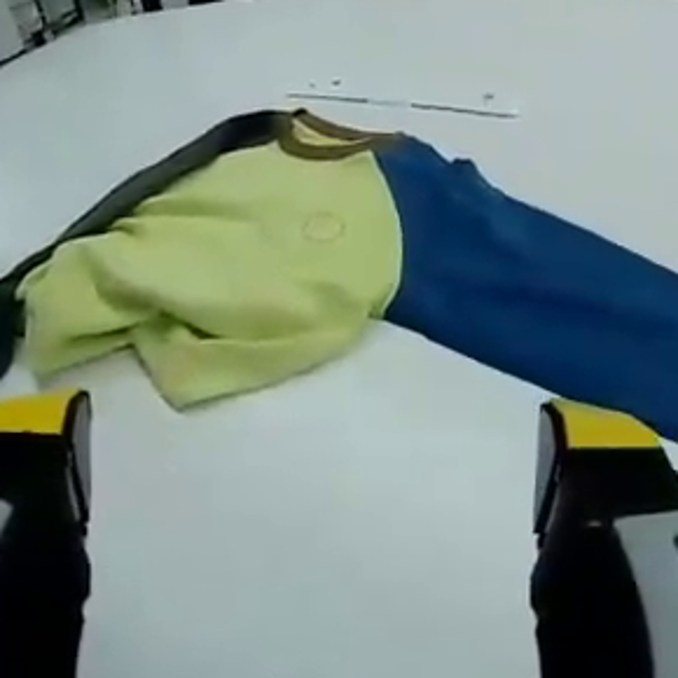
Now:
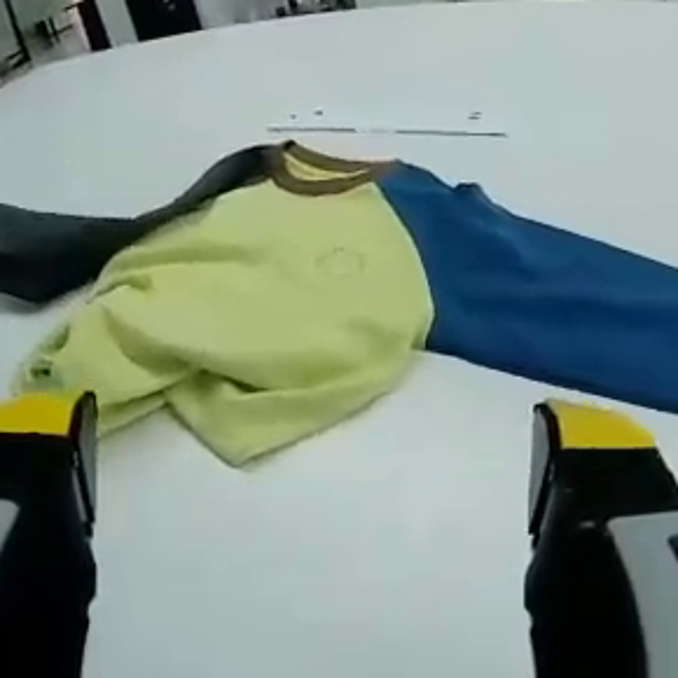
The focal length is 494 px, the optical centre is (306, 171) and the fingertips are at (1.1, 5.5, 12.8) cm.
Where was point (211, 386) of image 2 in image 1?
[170, 330]
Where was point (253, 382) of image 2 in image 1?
[209, 330]
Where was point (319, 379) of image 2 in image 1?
[271, 335]
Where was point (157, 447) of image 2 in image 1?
[116, 385]
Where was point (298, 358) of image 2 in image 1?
[260, 314]
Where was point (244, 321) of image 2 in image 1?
[220, 274]
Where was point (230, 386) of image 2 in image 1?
[186, 332]
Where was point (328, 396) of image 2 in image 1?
[277, 352]
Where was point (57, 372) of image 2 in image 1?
[31, 304]
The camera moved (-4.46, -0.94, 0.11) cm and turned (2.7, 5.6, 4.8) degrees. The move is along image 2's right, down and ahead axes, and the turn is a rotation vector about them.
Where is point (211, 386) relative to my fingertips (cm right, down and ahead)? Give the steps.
Same point in image 1: (170, 330)
Lens distortion: large, but it mostly cancels out here
Without the rotation = (170, 330) rotated by (-2.7, -5.6, -4.8) degrees = (129, 375)
Parallax in x = 129 - 211 = -82 px
Pixels from centre = 129 - 306 = -177 px
Depth = (focal length · move right - pixels from centre · move ahead) / parallax = (494 · (-4.46) - (-177) · 0.11) / (-82) = (-2203.24 - (-19.47)) / (-82) = -2183.77 / (-82) = 26.6 cm
Right of the camera ≈ -5.5 cm
Down from the camera ≈ 12.6 cm
Offset = (right, down, depth) - fingertips = (-5.5, 12.6, 26.6) - (1.1, 5.5, 12.8) = (-6.6, 7.1, 13.8) cm
Between the fingers? no
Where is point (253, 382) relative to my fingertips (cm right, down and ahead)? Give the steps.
Same point in image 1: (209, 330)
Lens distortion: large, but it mostly cancels out here
Without the rotation = (209, 330) rotated by (-2.7, -5.6, -4.8) degrees = (171, 370)
Parallax in x = 171 - 253 = -82 px
Pixels from centre = 171 - 306 = -135 px
Depth = (focal length · move right - pixels from centre · move ahead) / parallax = (494 · (-4.46) - (-135) · 0.11) / (-82) = (-2203.24 - (-14.85)) / (-82) = -2188.39 / (-82) = 26.7 cm
Right of the camera ≈ -3.0 cm
Down from the camera ≈ 12.2 cm
Offset = (right, down, depth) - fingertips = (-3.0, 12.2, 26.7) - (1.1, 5.5, 12.8) = (-4.1, 6.7, 13.9) cm
Between the fingers? no
